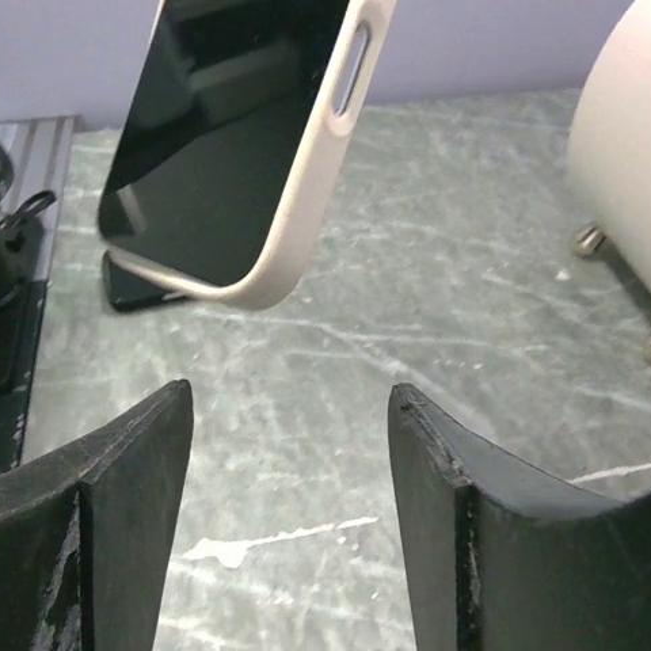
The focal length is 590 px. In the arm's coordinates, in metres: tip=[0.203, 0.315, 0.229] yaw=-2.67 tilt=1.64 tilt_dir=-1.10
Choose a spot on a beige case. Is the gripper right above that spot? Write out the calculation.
Beige case: at (267, 284)
Spot straight below the gripper: (290, 396)
Offset right in the image ≈ -0.004 m
Offset up in the image ≈ -0.001 m
Image right, in the arm's axes = (cos(yaw), sin(yaw)) = (cos(-2.67), sin(-2.67)) = (-0.891, -0.454)
Image up, in the arm's axes = (-sin(yaw), cos(yaw)) = (0.454, -0.891)
Move = offset right * image right + offset up * image up = -0.004 * (-0.891, -0.454) + (-0.001) * (0.454, -0.891) = (0.003, 0.003) m
Goal = tip + move = (0.203, 0.315) + (0.003, 0.003) = (0.206, 0.318) m
Distance to move = sqrt(0.003^2 + 0.003^2) = 0.004 m
Lined up (within 0.02 m)? 0.004 < 0.02, so yes
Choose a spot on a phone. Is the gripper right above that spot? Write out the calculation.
Phone: at (261, 64)
Spot straight below the gripper: (290, 396)
Offset right in the image ≈ -0.007 m
Offset up in the image ≈ 0.039 m
Image right, in the arm's axes = (cos(yaw), sin(yaw)) = (cos(-2.67), sin(-2.67)) = (-0.891, -0.454)
Image up, in the arm's axes = (-sin(yaw), cos(yaw)) = (0.454, -0.891)
Move = offset right * image right + offset up * image up = -0.007 * (-0.891, -0.454) + 0.039 * (0.454, -0.891) = (0.024, -0.032) m
Goal = tip + move = (0.203, 0.315) + (0.024, -0.032) = (0.227, 0.283) m
Distance to move = sqrt(0.024^2 + (-0.032)^2) = 0.040 m
Lined up (within 0.02 m)? 0.040 >= 0.02, so no
